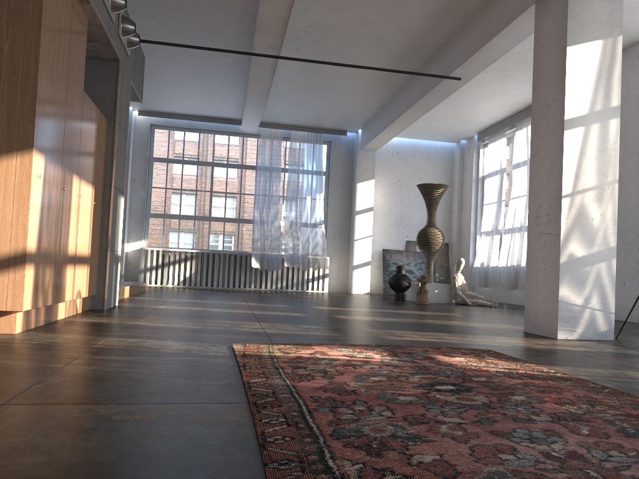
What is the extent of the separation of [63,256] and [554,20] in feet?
16.3

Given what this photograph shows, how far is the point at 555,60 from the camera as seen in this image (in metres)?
5.28

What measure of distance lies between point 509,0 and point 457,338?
165 inches

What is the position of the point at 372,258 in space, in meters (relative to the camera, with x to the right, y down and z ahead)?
(0.75, 0.17, 13.89)

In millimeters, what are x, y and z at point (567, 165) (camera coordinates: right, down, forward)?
(2063, -791, 5079)

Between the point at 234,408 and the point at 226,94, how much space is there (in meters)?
9.98

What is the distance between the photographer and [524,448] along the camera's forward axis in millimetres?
1691

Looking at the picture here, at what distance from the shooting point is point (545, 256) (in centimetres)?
528

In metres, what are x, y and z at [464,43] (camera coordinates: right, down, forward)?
(1.67, -2.88, 7.63)

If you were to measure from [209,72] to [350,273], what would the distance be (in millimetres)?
5844

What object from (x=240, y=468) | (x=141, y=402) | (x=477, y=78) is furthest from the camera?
(x=477, y=78)

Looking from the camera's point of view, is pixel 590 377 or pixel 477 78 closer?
pixel 590 377

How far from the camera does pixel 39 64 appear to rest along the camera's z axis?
379cm

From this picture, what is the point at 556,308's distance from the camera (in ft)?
16.6

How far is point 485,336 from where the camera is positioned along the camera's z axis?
496 centimetres

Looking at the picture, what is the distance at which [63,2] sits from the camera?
4257 mm

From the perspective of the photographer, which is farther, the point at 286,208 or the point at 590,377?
the point at 286,208

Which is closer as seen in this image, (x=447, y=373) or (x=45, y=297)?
(x=447, y=373)

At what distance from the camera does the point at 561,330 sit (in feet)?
16.5

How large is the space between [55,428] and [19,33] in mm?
3178

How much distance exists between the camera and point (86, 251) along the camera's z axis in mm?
5368

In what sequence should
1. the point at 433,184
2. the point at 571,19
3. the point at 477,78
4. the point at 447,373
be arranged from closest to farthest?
the point at 447,373
the point at 571,19
the point at 477,78
the point at 433,184

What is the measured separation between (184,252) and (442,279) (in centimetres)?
636
